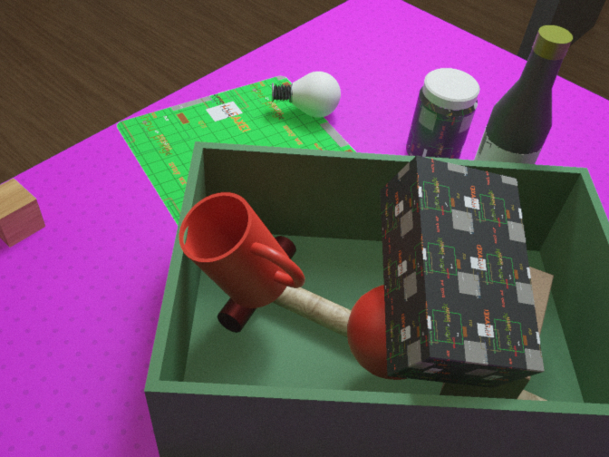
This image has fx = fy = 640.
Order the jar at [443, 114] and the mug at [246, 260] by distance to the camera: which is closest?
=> The mug
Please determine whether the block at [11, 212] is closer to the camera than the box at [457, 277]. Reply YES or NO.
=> NO
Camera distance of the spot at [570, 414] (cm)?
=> 45.0cm
